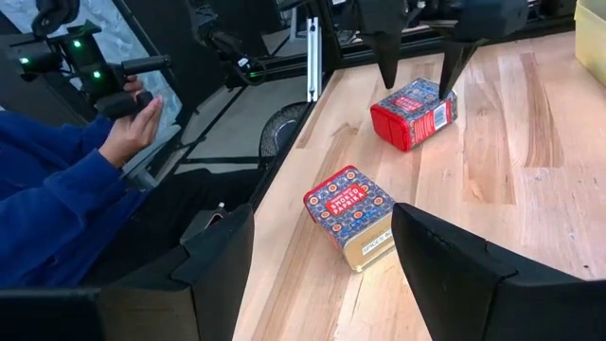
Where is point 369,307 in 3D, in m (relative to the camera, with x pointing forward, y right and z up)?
(0.254, 0.057, -0.115)

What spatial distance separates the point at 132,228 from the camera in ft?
2.43

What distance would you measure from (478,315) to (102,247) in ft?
2.61

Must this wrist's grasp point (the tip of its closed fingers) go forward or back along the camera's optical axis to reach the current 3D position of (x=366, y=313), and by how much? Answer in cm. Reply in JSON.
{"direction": "forward", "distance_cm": 14.1}

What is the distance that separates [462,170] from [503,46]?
0.28 meters

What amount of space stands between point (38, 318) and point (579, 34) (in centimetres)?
53.5

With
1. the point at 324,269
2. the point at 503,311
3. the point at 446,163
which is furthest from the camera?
the point at 446,163

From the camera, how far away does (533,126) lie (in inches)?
13.14

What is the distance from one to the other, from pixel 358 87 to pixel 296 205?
0.26 m

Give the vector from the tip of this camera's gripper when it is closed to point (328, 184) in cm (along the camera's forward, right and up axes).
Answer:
(20.2, 1.6, 0.3)

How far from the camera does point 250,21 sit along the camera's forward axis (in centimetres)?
340.4

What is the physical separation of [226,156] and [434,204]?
2004 mm

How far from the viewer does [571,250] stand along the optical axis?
0.23 meters

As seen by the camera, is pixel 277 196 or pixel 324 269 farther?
pixel 277 196

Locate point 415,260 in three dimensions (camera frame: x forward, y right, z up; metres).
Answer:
(0.098, 0.036, -0.029)

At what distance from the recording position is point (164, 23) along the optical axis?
269.7 centimetres

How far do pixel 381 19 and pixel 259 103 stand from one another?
247.2cm

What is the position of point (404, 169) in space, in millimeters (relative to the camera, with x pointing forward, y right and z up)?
(353, 119, -1)

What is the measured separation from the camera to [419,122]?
34.8 cm

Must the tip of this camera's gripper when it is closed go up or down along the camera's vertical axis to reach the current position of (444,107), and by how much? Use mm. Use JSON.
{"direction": "up", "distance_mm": 90}

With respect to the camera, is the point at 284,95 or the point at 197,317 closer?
the point at 197,317

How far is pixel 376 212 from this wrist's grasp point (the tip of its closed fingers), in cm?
16.7

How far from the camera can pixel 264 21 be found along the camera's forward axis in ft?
11.72

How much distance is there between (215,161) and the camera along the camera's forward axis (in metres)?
2.21

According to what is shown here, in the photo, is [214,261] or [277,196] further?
[277,196]

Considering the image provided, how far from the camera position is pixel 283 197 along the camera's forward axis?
38.9 cm

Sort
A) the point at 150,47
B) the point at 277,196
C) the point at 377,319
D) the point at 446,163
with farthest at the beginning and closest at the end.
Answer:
the point at 150,47, the point at 277,196, the point at 446,163, the point at 377,319
